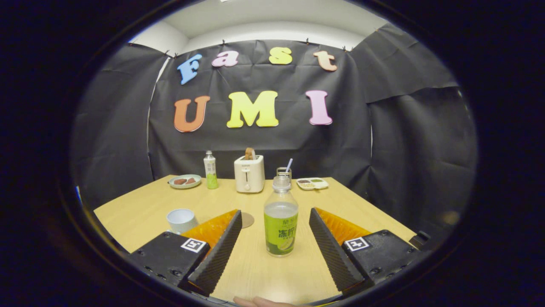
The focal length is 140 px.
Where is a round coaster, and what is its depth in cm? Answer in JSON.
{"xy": [247, 220], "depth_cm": 38.5}
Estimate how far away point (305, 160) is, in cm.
89.9
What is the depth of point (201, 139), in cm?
84.6
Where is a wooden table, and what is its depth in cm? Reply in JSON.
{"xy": [362, 209], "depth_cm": 38.7}
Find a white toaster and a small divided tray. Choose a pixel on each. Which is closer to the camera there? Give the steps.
White toaster: pixel (249, 173), depth ≈ 59.4 cm
Small divided tray: pixel (312, 183), depth ≈ 67.3 cm
Depths: 59.4 < 67.3
Closer to the camera: white toaster
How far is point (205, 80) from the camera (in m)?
0.816
